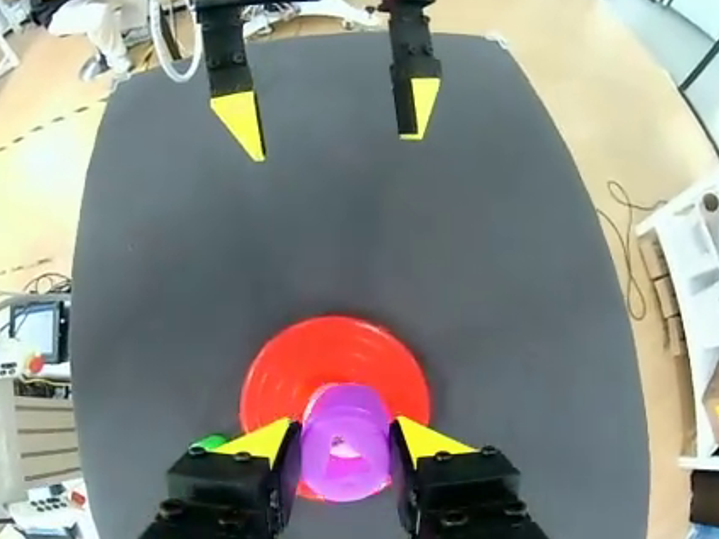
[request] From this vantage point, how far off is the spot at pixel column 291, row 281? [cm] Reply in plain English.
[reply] The distance from the camera to the spot at pixel column 291, row 281 is 35.0 centimeters.
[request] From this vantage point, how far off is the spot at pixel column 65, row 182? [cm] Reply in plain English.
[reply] The distance from the camera to the spot at pixel column 65, row 182 is 117.2 centimeters.
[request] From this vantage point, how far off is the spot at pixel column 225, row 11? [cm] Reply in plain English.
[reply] The distance from the camera to the spot at pixel column 225, row 11 is 13.2 centimeters.
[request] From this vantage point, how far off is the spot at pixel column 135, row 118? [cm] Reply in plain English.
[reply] The distance from the camera to the spot at pixel column 135, row 118 is 40.9 centimeters.
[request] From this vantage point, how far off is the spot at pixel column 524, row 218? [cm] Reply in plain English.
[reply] The distance from the camera to the spot at pixel column 524, row 218 is 39.7 centimeters.
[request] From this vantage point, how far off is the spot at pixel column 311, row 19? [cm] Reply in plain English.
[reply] The distance from the camera to the spot at pixel column 311, row 19 is 164.5 centimeters.
